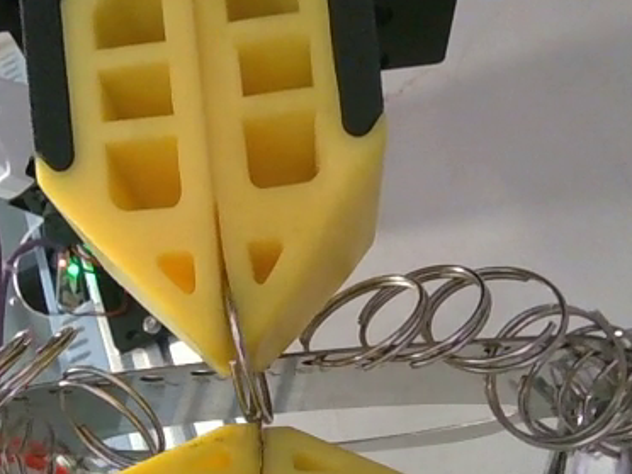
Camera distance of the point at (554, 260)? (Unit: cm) 47.2
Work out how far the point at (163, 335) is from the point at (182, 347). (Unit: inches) 0.7
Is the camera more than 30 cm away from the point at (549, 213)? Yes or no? yes
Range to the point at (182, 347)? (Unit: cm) 49.7
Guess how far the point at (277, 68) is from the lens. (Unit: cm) 9.8
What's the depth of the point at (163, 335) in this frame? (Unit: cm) 50.1
